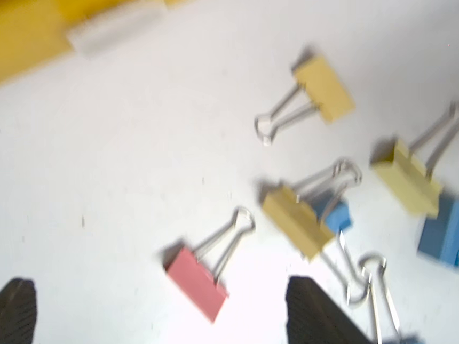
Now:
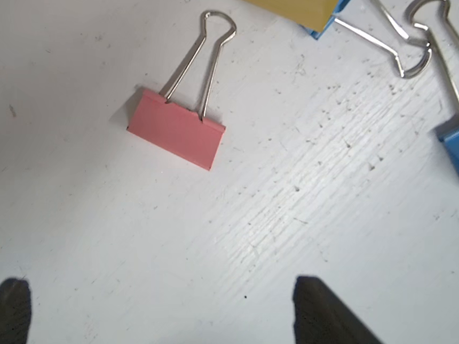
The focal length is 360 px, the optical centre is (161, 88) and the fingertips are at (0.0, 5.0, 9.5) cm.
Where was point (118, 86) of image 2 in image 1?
[164, 234]
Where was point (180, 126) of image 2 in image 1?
[199, 282]
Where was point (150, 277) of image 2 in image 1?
out of view
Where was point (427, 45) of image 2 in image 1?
[367, 286]
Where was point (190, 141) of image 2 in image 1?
[202, 295]
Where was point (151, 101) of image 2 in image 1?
[185, 255]
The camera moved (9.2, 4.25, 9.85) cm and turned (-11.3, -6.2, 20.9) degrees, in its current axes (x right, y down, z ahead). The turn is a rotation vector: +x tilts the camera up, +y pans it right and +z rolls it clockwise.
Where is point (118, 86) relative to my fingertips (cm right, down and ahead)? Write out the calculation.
Match in image 1: (164, 234)
Lens distortion: small
Without the rotation = (164, 234) rotated by (11.3, 6.2, -20.9) degrees = (239, 142)
Disparity in x = 239 - 118 = 121 px
Pixels from centre = 239 - 161 = 78 px
Depth = (focal length * move right - pixels from centre * move ahead) / disparity = (360 * 9.2 - 78 * 9.85) / 121 = (3312 - 768.3) / 121 = 2543.7 / 121 = 21.0 cm
Right of the camera = (x - centre x) * depth / focal length = (118 - 161) * 21.0 / 360 = -2.5 cm
Down from the camera = (y - centre y) * depth / focal length = (86 - 88) * 21.0 / 360 = -0.1 cm
Offset = (right, down, depth) - fingertips = (-2.5, -0.1, 21.0) - (0.0, 5.0, 9.5) = (-2.5, -5.1, 11.5) cm
Between the fingers? no
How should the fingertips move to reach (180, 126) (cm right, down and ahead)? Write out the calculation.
Match in image 1: (199, 282)
Lens distortion: small
Without the rotation = (199, 282) rotated by (11.3, 6.2, -20.9) degrees = (285, 172)
Disparity in x = 285 - 180 = 105 px
Pixels from centre = 285 - 161 = 124 px
Depth = (focal length * move right - pixels from centre * move ahead) / disparity = (360 * 9.2 - 124 * 9.85) / 105 = (3312 - 1221.4) / 105 = 2090.6 / 105 = 19.9 cm
Right of the camera = (x - centre x) * depth / focal length = (180 - 161) * 19.9 / 360 = 1.1 cm
Down from the camera = (y - centre y) * depth / focal length = (126 - 88) * 19.9 / 360 = 2.1 cm
Offset = (right, down, depth) - fingertips = (1.1, 2.1, 19.9) - (0.0, 5.0, 9.5) = (1.1, -2.9, 10.4) cm
Between the fingers? no
